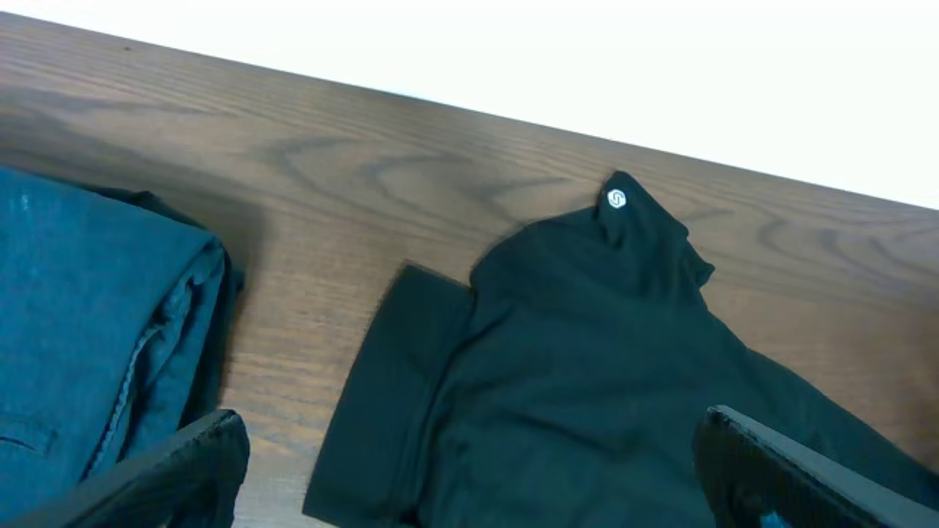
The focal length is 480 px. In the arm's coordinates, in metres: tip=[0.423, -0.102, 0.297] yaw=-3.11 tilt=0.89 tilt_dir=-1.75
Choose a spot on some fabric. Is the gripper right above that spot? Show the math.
Fabric: at (539, 379)
Going straight down, the gripper lands at: (370, 458)
Error right in the picture ~ 0.140 m
Error up in the picture ~ 0.068 m
Picture right, in the arm's axes = (cos(yaw), sin(yaw)) = (cos(-3.11), sin(-3.11)) = (-1.000, -0.032)
Picture up, in the arm's axes = (-sin(yaw), cos(yaw)) = (0.032, -1.000)
Move = error right * picture right + error up * picture up = 0.140 * (-1.000, -0.032) + 0.068 * (0.032, -1.000) = (-0.138, -0.072) m
New position = tip + move = (0.423, -0.102) + (-0.138, -0.072) = (0.285, -0.174) m
Distance to move = sqrt((-0.138)**2 + (-0.072)**2) = 0.156 m
Lined up (within 0.02 m)? 0.156 >= 0.02, so no
